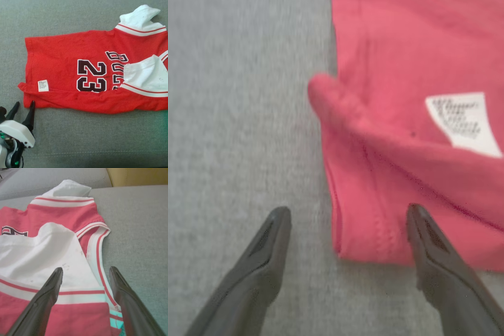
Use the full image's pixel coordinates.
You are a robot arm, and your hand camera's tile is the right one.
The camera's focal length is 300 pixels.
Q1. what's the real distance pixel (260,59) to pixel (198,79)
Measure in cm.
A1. 3.1 cm

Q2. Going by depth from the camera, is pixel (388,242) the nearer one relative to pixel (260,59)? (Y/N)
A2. Y

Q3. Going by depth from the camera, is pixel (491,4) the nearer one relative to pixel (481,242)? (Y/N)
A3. N

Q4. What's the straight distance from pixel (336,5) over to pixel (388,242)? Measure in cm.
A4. 14.5 cm

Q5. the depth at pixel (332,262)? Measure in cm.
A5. 10.5 cm

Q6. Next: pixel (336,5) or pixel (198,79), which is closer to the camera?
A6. Pixel (198,79)

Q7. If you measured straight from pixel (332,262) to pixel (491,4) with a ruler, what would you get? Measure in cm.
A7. 22.5 cm

